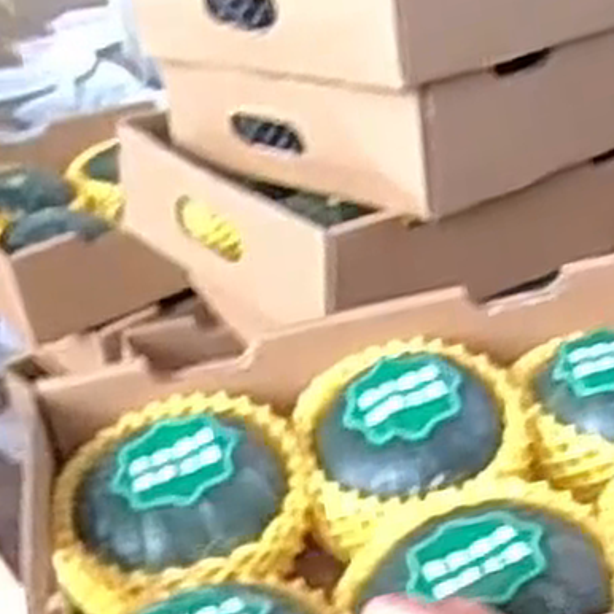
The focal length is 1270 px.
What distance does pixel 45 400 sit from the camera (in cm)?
63.9

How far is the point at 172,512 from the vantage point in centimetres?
57.5

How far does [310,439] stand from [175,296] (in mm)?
478

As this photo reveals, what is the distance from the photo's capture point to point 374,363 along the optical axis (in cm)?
64.4

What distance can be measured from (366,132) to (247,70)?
9.6cm

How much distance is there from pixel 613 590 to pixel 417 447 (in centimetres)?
12.0

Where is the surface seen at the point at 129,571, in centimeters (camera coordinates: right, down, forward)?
(-7.9, 11.8, 56.8)

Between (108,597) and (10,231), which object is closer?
(108,597)

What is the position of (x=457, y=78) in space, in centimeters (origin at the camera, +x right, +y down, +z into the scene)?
(8.9, -13.5, 75.3)

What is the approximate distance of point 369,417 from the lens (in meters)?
0.609

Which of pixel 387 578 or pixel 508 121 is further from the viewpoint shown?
pixel 508 121

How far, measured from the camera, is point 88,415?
643 millimetres

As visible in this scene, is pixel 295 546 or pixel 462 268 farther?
pixel 462 268

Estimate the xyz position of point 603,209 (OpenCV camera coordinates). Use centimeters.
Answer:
(21.4, -7.1, 90.6)

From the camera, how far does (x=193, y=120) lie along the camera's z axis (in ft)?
2.933

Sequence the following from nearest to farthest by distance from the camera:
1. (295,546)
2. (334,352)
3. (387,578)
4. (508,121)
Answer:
1. (387,578)
2. (295,546)
3. (334,352)
4. (508,121)

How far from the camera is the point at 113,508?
1.922ft

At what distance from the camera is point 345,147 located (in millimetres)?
783

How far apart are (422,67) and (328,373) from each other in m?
0.192

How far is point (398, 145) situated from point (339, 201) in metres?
0.081

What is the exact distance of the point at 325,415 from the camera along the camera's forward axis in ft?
2.069

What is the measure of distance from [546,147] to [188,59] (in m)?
0.242

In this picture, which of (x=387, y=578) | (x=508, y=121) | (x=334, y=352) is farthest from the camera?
(x=508, y=121)
